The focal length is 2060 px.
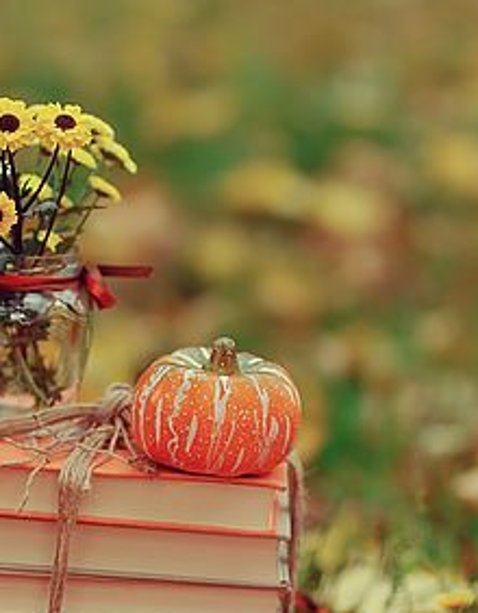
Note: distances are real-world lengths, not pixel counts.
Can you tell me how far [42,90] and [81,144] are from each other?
351 cm

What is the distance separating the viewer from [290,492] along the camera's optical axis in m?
2.18

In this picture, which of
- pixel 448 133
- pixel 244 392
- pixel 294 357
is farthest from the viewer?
pixel 448 133

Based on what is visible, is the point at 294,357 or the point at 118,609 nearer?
the point at 118,609

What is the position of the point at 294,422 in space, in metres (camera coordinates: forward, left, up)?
(2.04, -0.05, -0.12)

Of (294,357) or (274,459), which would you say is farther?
(294,357)

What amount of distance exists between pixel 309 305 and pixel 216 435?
269 cm

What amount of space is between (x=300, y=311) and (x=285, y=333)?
0.33 feet

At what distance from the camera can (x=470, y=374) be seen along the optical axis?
4369 mm

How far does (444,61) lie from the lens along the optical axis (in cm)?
640

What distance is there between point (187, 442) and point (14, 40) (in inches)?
163

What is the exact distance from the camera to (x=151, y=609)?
2.04 m

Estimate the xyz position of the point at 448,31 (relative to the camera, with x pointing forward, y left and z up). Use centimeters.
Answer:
(672, -68, 90)

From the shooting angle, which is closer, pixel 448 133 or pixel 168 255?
pixel 168 255

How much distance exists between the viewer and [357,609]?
247 cm

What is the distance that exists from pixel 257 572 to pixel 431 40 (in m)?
4.73

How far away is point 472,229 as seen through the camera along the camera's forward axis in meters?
5.23

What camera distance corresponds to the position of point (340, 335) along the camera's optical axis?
14.9 ft

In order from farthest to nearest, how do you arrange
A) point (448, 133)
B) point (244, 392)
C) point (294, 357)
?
point (448, 133), point (294, 357), point (244, 392)

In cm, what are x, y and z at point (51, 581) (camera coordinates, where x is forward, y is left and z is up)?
(203, 18, -27)

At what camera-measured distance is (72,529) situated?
2006mm

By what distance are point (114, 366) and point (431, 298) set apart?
3.66ft

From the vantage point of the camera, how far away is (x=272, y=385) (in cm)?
203
